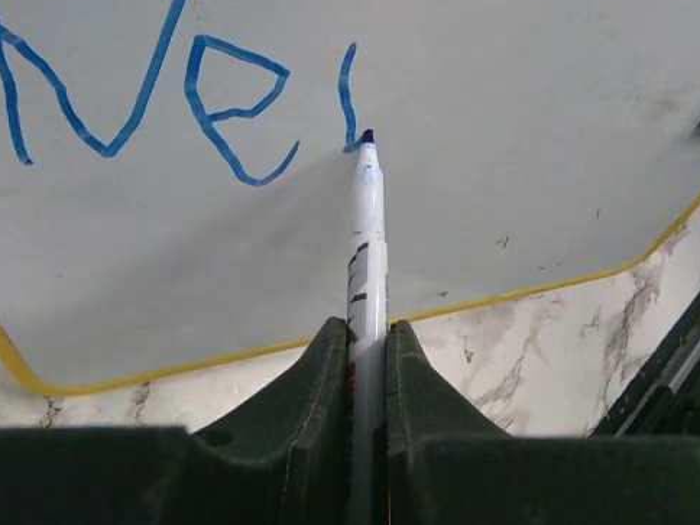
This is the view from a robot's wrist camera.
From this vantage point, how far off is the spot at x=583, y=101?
17.2 centimeters.
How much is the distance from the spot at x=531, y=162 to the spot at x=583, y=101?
2.7 centimeters.
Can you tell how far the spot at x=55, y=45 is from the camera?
11.2 centimeters.
